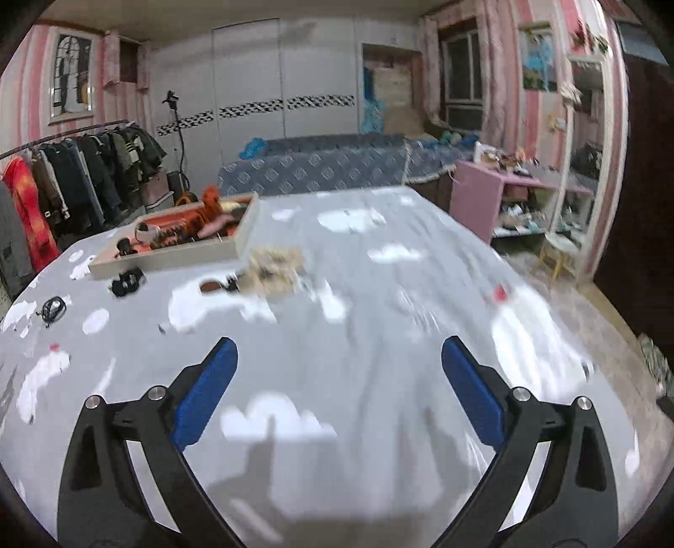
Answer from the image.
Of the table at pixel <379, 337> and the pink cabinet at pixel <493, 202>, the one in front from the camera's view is the table.
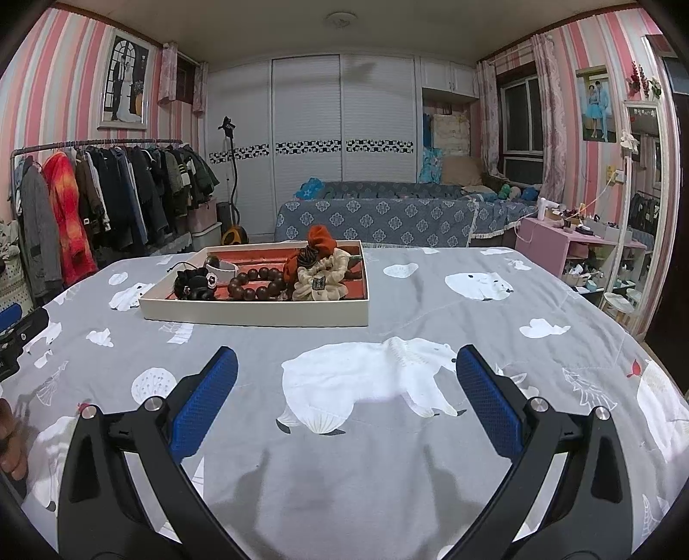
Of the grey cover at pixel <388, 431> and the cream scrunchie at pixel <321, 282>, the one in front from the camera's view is the grey cover.
